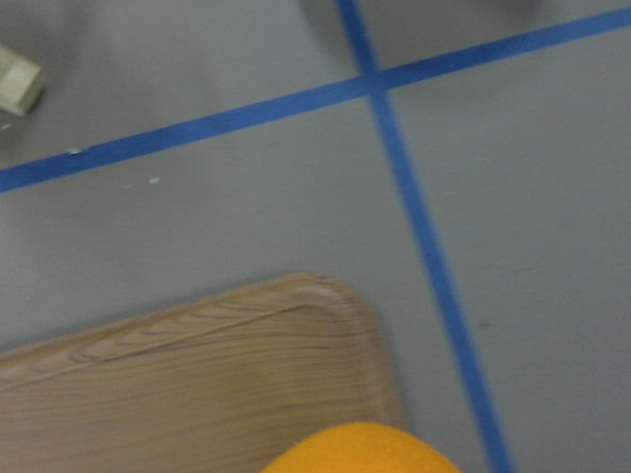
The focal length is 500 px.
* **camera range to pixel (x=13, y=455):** 19 cm
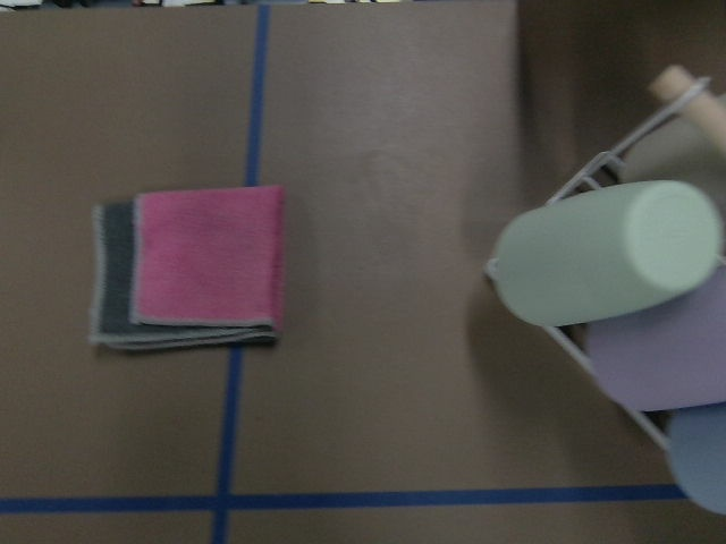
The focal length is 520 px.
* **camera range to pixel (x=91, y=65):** 42 cm
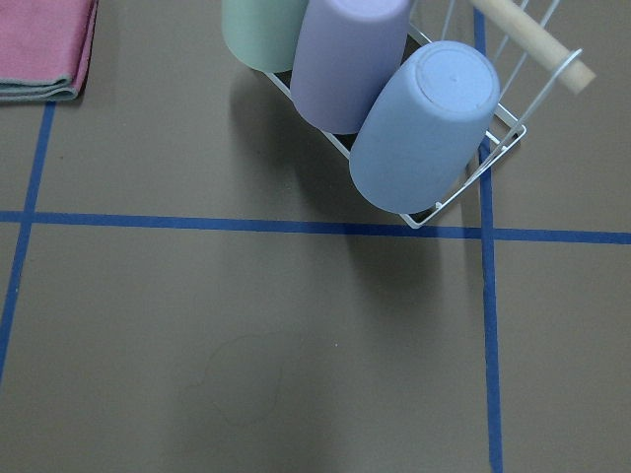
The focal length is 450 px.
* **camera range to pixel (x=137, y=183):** 40 cm
